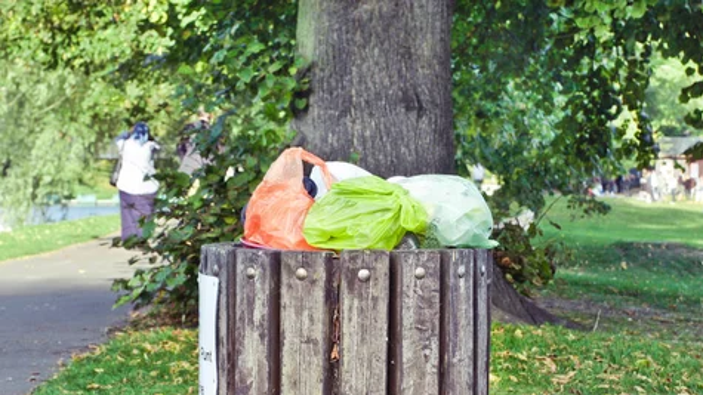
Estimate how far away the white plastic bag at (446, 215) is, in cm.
500.4
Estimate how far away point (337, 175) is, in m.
5.23
